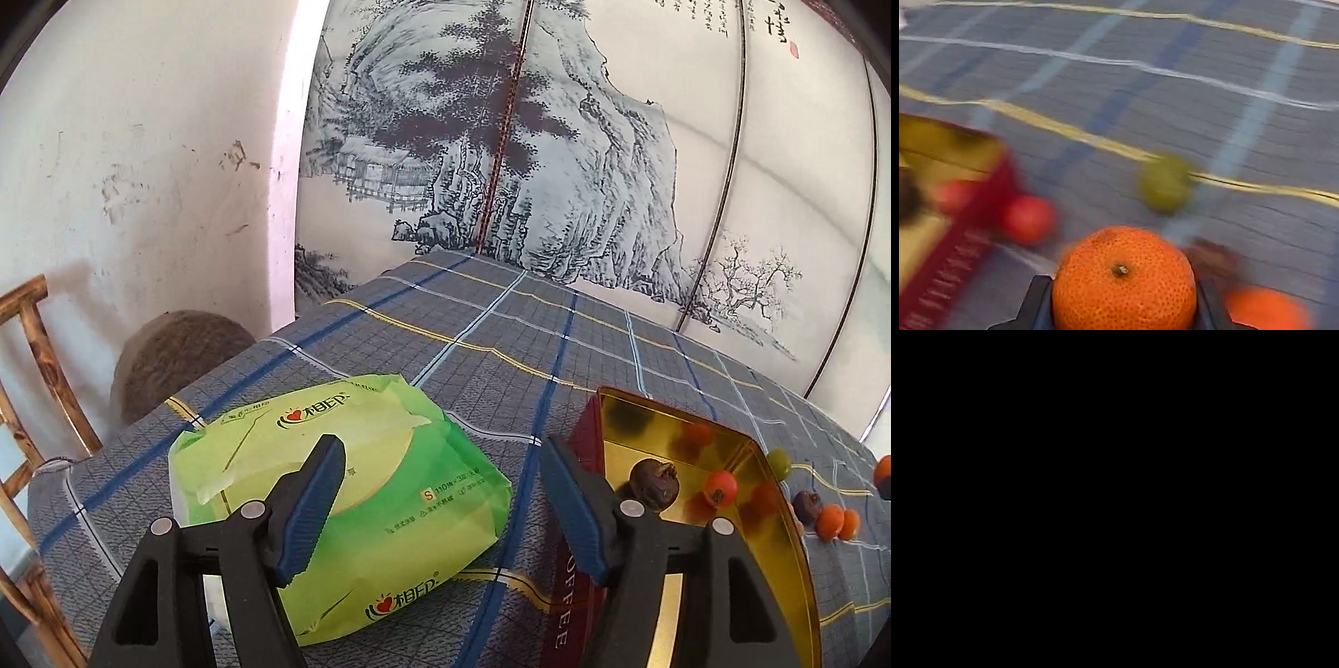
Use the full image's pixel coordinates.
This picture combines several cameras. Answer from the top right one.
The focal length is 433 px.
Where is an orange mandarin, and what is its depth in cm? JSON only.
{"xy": [1124, 297], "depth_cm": 10.0}
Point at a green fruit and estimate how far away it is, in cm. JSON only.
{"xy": [1166, 182], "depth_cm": 26.0}
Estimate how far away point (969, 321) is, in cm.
23.9
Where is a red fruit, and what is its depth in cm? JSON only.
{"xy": [1027, 217], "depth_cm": 26.1}
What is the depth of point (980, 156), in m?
0.304
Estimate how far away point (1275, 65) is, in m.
0.381
